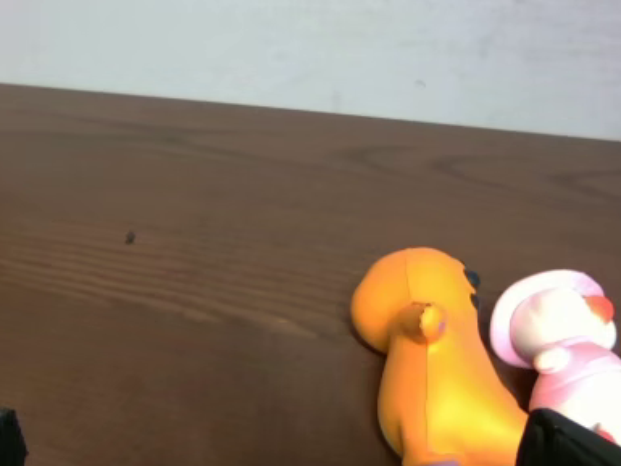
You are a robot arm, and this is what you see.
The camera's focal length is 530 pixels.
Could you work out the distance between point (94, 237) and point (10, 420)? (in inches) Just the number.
12.7
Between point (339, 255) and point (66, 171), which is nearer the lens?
point (339, 255)
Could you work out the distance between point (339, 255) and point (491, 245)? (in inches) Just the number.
4.7
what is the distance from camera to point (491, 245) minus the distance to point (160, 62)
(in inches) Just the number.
-7.3
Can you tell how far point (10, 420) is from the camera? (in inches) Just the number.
3.5
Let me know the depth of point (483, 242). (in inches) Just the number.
16.6
